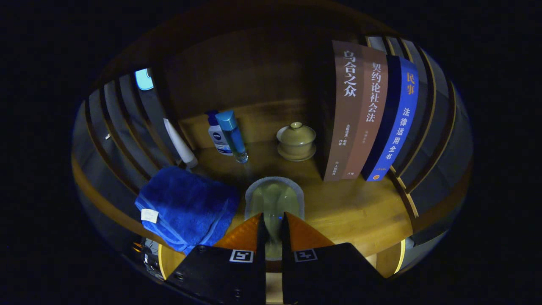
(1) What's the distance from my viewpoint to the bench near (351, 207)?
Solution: 197 mm
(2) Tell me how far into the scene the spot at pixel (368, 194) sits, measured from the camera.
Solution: 207 mm
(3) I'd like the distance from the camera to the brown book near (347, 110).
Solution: 140 mm
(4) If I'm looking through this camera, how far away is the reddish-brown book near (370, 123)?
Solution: 147 mm
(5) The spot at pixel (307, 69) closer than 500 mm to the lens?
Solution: Yes
